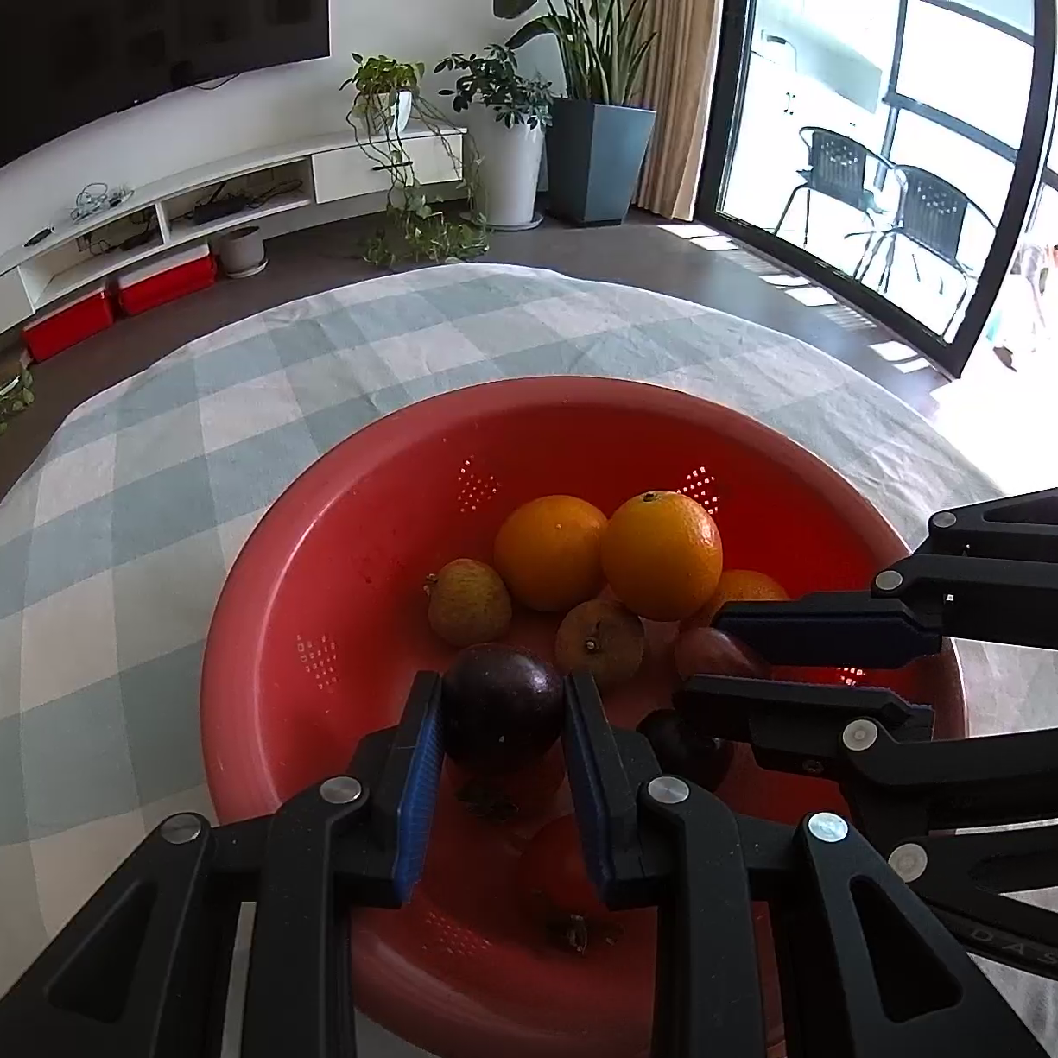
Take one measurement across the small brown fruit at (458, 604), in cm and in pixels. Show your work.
Physical size ≈ 2.6 cm
Opposite edges: (426, 612), (509, 592)
Apparent size = √((509 − 426)² + (612 − 592)²) = 85 px
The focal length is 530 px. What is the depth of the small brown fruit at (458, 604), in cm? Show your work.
Depth = focal length × physical size ÷ apparent size = 530 × 2.6 ÷ 85 = 16.2 cm
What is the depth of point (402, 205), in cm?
152.8
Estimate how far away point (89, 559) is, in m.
0.188
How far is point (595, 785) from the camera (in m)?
0.084
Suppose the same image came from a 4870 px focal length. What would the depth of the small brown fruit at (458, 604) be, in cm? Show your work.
Depth = focal length × physical size ÷ apparent size = 4870 × 2.6 ÷ 85 = 149.0 cm
